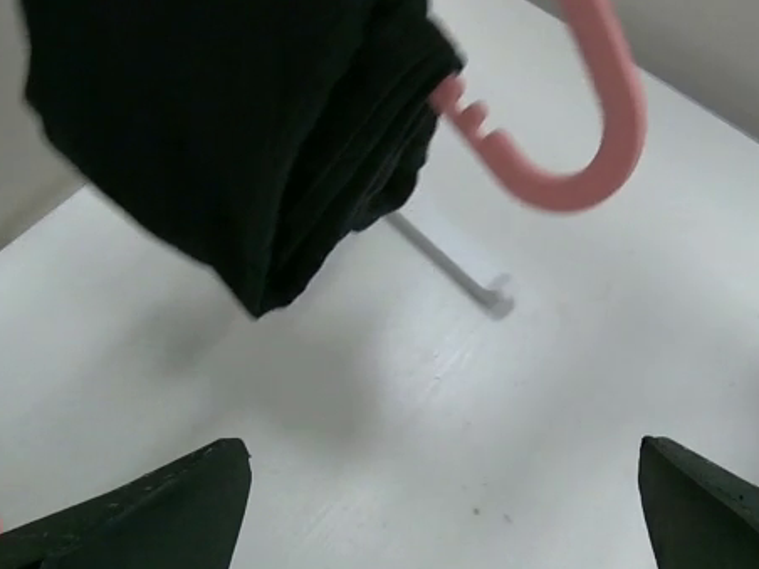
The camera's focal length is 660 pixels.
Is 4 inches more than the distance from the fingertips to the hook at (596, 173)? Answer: No.
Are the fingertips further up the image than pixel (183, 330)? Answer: No.
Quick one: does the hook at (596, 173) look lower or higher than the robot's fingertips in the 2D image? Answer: Higher.
